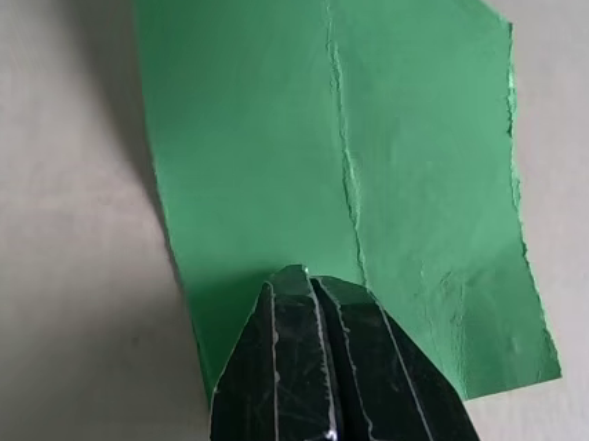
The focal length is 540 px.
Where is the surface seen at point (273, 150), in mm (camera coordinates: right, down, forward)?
(-4, -14, 108)

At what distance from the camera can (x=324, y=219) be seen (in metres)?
0.110

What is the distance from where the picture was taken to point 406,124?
0.380ft

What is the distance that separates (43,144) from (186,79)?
3.0cm

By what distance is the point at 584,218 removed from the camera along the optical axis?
0.165 meters

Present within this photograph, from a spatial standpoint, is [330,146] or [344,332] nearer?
[344,332]

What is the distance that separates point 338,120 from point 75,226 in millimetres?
56

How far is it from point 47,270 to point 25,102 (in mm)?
35

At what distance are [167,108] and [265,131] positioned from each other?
20 millimetres

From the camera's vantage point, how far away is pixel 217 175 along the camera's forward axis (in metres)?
0.105

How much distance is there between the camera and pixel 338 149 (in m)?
0.112

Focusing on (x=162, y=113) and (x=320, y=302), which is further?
(x=162, y=113)

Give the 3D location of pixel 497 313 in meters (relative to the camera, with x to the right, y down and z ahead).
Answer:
(0.044, 0.020, 0.119)

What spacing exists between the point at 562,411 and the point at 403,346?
77 millimetres

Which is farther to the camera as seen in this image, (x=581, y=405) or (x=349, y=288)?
(x=581, y=405)

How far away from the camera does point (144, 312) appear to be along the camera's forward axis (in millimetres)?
98

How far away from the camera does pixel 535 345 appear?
121mm

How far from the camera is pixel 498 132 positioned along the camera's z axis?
0.126 meters

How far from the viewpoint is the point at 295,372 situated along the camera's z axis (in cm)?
6.5

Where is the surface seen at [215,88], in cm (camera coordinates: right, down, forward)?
(-1.5, -2.6, 10.5)
